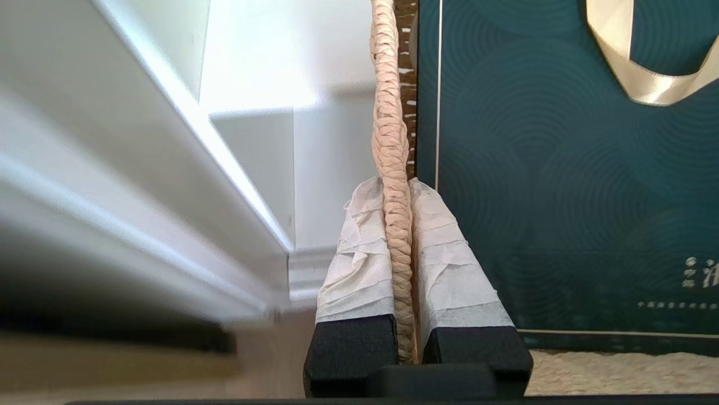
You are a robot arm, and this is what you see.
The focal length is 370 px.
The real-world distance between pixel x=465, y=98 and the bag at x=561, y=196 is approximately 6.6 cm.
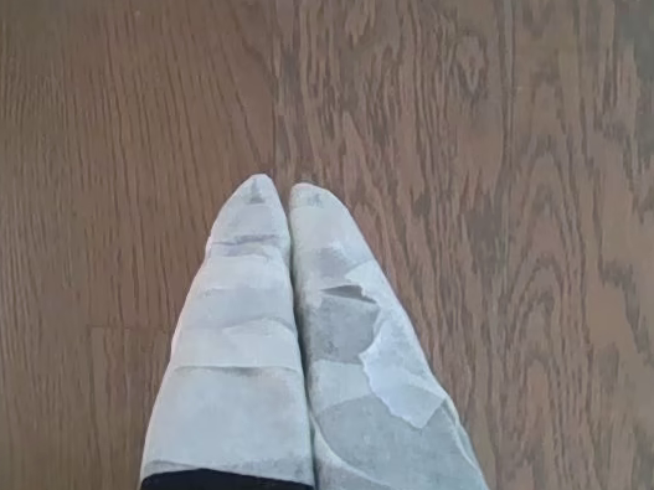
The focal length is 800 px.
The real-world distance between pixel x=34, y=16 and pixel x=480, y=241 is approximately 30.3 cm.
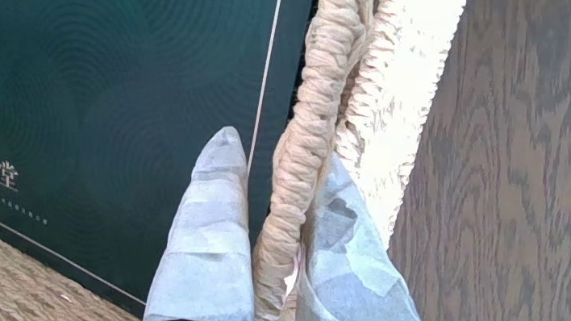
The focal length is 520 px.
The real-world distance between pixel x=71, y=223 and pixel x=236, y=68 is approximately 9.8 cm.
